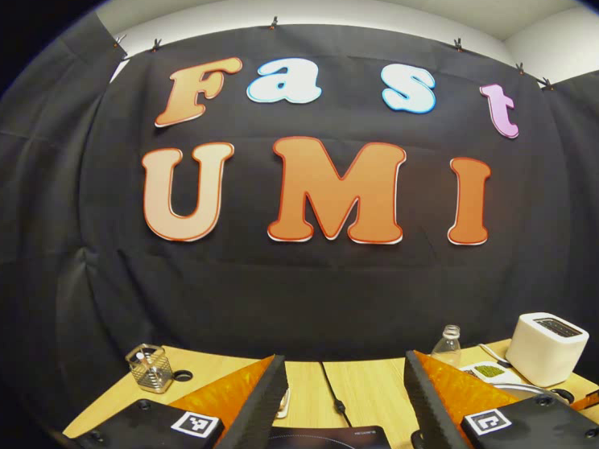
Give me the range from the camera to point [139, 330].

28.1 inches

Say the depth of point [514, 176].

24.6 inches

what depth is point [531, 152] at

24.5 inches

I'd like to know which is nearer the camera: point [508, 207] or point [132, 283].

point [508, 207]

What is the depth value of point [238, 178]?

26.7 inches

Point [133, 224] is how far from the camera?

27.6 inches

